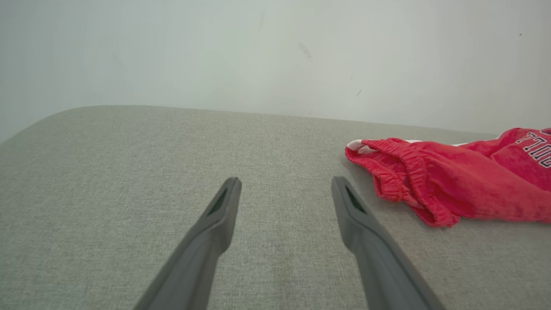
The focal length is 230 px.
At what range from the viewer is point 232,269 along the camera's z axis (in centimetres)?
16.0

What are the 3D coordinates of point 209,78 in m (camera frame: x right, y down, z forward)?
(-0.161, -0.188, 0.571)

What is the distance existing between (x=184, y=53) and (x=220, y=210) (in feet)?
1.819

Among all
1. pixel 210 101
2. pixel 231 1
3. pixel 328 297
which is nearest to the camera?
pixel 328 297

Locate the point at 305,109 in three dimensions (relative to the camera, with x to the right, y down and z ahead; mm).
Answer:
(82, -124, 624)

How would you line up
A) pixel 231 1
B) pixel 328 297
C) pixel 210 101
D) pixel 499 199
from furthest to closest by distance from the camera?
pixel 210 101, pixel 231 1, pixel 499 199, pixel 328 297

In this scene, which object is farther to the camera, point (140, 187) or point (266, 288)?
point (140, 187)

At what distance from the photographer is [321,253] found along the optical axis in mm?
174

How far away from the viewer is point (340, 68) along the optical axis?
1.874ft

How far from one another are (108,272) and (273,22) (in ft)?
1.750

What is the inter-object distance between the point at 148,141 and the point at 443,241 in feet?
1.106

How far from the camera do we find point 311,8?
503mm

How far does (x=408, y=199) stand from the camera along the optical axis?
21.4 cm

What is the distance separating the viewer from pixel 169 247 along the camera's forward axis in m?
0.169

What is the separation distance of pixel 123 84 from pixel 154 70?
0.092 m

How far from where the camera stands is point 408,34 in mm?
535

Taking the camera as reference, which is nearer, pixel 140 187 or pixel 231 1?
pixel 140 187

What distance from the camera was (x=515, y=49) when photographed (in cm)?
55.8

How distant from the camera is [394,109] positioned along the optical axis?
2.087 ft

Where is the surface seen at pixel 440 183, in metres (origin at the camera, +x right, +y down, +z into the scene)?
(0.159, 0.027, 0.210)

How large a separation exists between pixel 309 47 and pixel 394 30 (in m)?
0.202

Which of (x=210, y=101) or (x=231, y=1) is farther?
(x=210, y=101)

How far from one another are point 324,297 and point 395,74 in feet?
1.970
